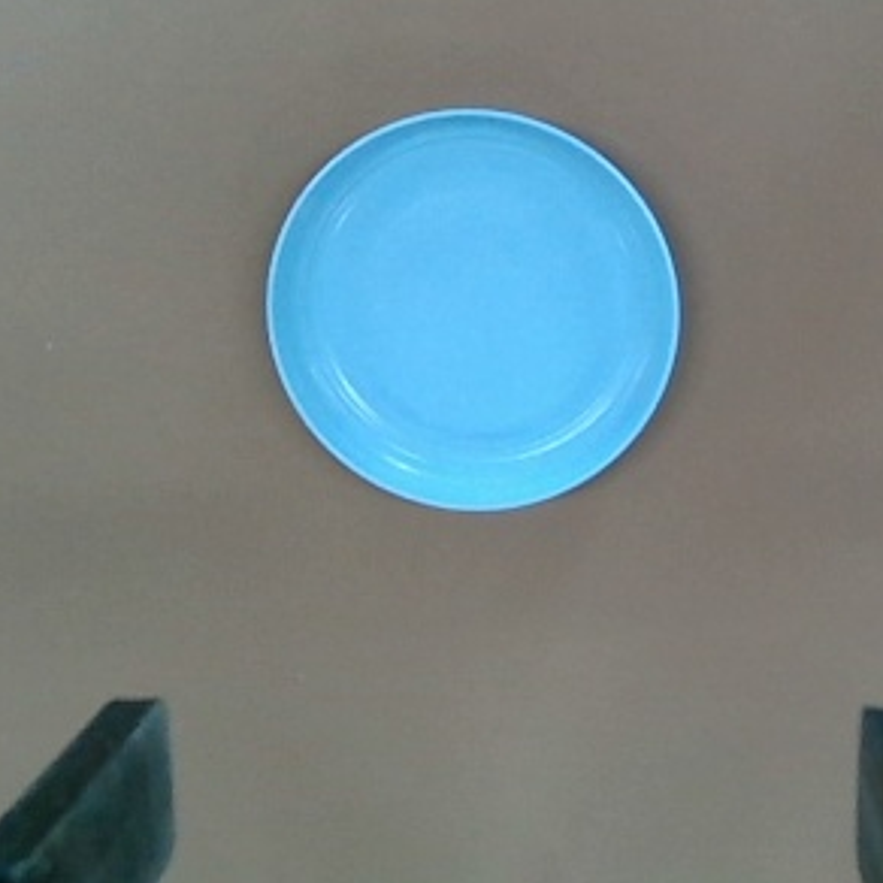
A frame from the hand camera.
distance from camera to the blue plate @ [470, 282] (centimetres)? 58.0 cm.
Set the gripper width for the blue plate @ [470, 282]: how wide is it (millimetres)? 201 mm.
